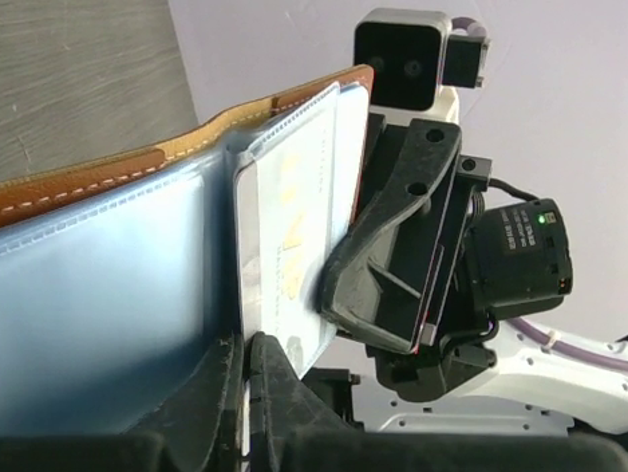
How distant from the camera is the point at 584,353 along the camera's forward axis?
44.3cm

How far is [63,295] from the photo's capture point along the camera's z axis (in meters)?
0.093

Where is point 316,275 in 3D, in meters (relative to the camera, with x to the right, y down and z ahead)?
(0.000, 0.012, 0.180)

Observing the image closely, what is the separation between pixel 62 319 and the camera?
0.094m

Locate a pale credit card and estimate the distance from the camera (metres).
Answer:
(291,201), 0.148 metres

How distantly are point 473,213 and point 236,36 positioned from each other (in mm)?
459

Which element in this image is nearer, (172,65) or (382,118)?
(382,118)

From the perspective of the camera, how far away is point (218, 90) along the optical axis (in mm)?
711

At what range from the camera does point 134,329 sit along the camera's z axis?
0.109 m

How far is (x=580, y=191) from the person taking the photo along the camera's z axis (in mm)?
755

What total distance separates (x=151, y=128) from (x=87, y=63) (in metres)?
0.120

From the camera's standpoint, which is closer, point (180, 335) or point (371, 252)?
point (180, 335)

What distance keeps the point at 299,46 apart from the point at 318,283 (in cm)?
56.2

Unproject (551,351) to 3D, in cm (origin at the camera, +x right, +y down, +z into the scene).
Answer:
(16.9, 8.4, 43.1)

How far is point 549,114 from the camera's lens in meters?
0.721

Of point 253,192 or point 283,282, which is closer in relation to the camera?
point 253,192

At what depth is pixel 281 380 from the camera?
0.103 m

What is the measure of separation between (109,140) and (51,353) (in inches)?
15.48
